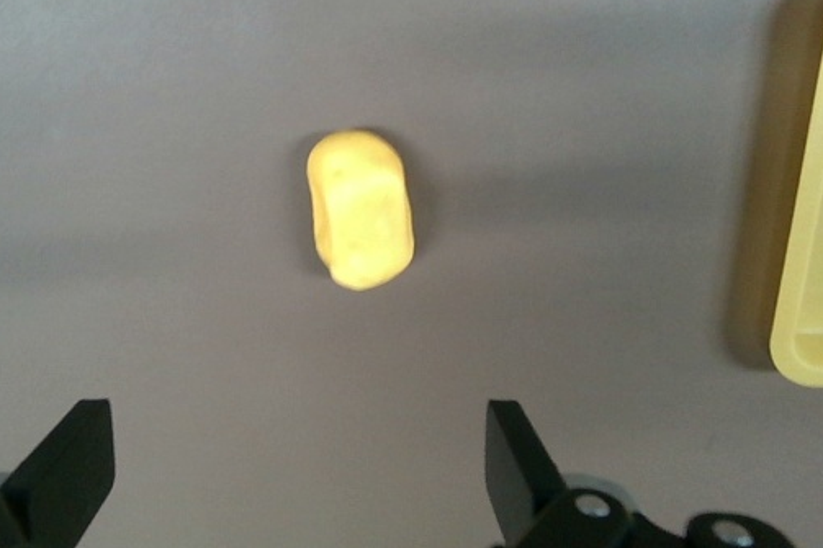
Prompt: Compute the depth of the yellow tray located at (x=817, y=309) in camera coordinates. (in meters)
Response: 0.411

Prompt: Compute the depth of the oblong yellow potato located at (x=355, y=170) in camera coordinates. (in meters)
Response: 0.351

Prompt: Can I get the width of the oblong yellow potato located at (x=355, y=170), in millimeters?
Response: 54

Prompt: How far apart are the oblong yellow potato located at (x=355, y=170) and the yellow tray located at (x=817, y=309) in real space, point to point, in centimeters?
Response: 32.2

